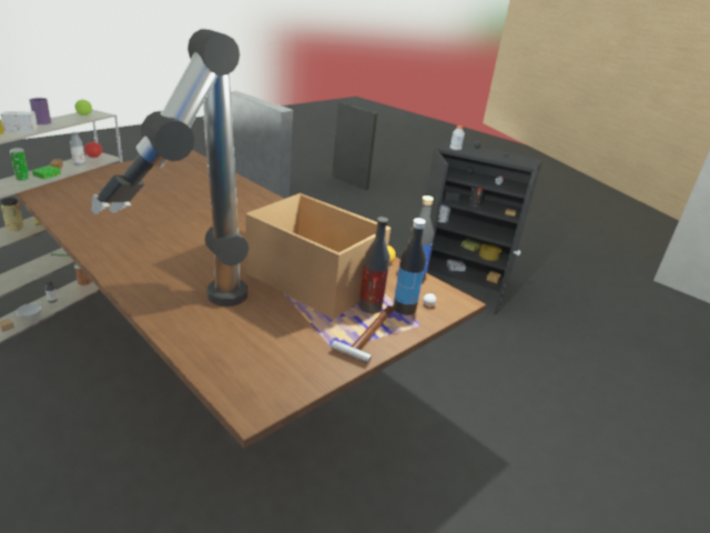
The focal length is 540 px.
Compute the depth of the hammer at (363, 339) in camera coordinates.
1.50 m
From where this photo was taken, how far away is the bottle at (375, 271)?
1.59 m
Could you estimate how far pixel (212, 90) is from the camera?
1.31 m
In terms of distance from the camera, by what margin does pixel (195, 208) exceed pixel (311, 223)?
0.33 m
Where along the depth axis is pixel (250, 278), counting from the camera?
1.77 m
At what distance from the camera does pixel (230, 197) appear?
1.47 m
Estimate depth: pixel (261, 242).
1.69 m
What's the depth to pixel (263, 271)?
1.73 m
